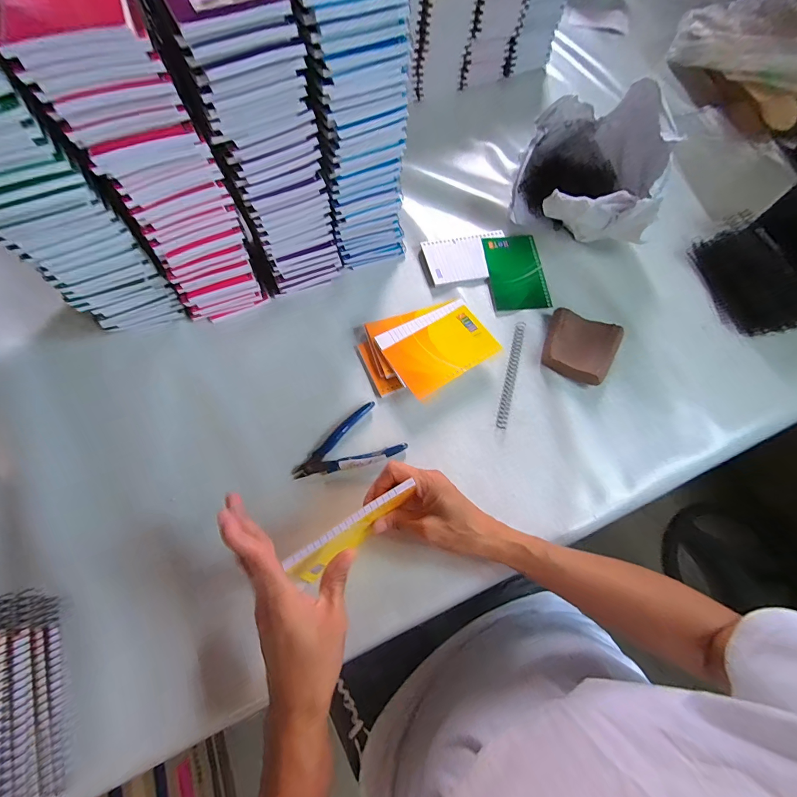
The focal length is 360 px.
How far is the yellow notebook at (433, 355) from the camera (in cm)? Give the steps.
Edge pixels: (388, 367), (474, 314)
Real size across the line of sight ≈ 12.5 cm
Size in the image = sqrt((474 - 388)^2 + (367 - 314)^2) = 101 px
Distance from the camera = focal length * real size / size in the image = 360 * 12.5 / 101 = 44.6 cm
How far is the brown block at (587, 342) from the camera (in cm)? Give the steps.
Edge pixels: (545, 335), (615, 358)
Real size across the line of sight ≈ 9.4 cm
Size in the image = sqrt((615 - 545)^2 + (358 - 335)^2) = 74 px
Distance from the camera = focal length * real size / size in the image = 360 * 9.4 / 74 = 45.7 cm
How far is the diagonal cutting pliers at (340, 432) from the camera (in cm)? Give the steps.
Edge pixels: (291, 471), (375, 405)
Real size across the line of sight ≈ 12.1 cm
Size in the image = sqrt((375 - 291)^2 + (471 - 405)^2) = 107 px
Distance from the camera = focal length * real size / size in the image = 360 * 12.1 / 107 = 40.7 cm
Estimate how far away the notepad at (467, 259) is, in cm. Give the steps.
Edge pixels: (420, 247), (504, 235)
Real size across the line of sight ≈ 12.4 cm
Size in the image = sqrt((504 - 420)^2 + (247 - 235)^2) = 85 px
Distance from the camera = focal length * real size / size in the image = 360 * 12.4 / 85 = 52.5 cm
